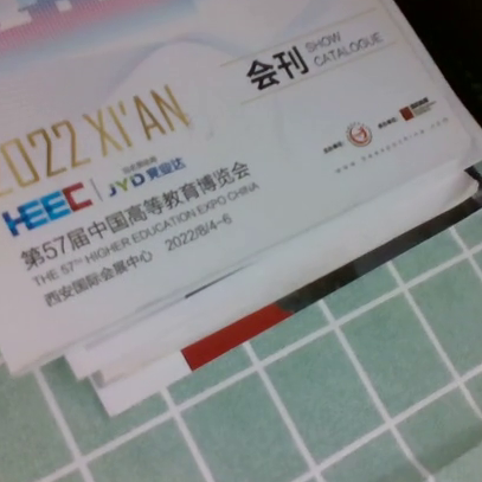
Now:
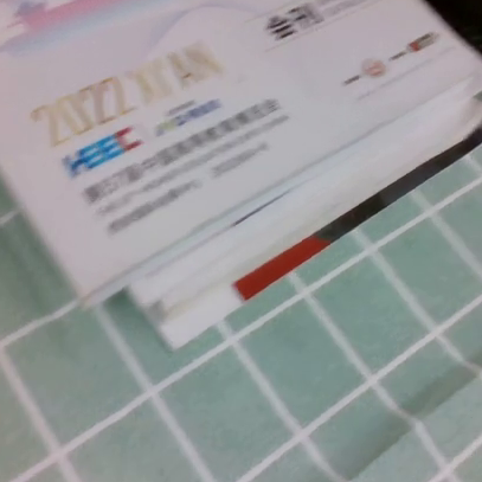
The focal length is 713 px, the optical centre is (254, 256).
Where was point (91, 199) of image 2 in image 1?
[30, 264]
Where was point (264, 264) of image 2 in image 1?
[218, 331]
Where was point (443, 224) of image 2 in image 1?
[416, 303]
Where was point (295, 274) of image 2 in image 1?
[250, 344]
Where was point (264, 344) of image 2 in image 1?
[208, 419]
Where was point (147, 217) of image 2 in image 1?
[91, 288]
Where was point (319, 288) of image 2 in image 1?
[274, 362]
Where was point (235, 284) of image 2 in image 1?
[184, 350]
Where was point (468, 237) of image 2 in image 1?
[440, 321]
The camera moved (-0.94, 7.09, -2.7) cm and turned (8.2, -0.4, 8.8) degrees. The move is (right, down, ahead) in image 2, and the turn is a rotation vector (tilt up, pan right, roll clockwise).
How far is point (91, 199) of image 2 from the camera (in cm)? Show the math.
Same point in image 1: (30, 264)
Lens distortion: small
Corrected for the turn = (30, 264) rotated by (-8.2, 0.4, -8.8) degrees = (44, 401)
Shift in y = 401 − 199 = 202 px
Pixels from centre = 401 − 256 = 145 px
Depth = (focal length × move down − pixels from centre × move ahead) ÷ shift = (713 × 7.09 − 145 × (-2.7)) ÷ 202 = (5055.17 − (-391.5)) ÷ 202 = 5446.67 ÷ 202 = 27.0 cm
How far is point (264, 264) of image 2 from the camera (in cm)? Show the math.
Same point in image 1: (218, 331)
Lens distortion: small
Corrected for the turn = (218, 331) rotated by (-8.2, 0.4, -8.8) degrees = (242, 440)
Shift in y = 440 − 264 = 176 px
Pixels from centre = 440 − 256 = 184 px
Depth = (focal length × move down − pixels from centre × move ahead) ÷ shift = (713 × 7.09 − 184 × (-2.7)) ÷ 176 = (5055.17 − (-496.8)) ÷ 176 = 5551.97 ÷ 176 = 31.5 cm
